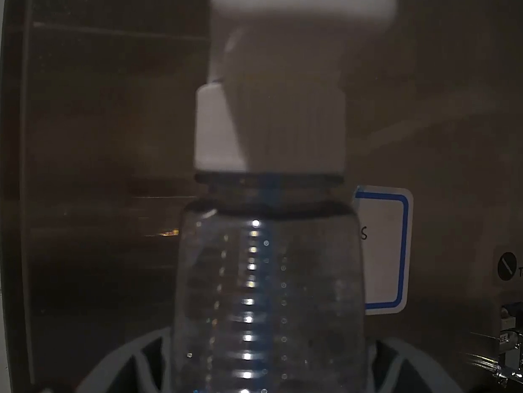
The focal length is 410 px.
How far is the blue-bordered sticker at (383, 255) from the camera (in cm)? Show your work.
Real size ≈ 5.9 cm
Edges: (383, 187), (383, 313)
Apparent size = 313 - 187 = 126 px
Depth = focal length * real size / apparent size = 410 * 5.9 / 126 = 19.2 cm
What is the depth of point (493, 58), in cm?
21.1
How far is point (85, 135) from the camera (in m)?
0.139
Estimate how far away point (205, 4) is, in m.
0.152
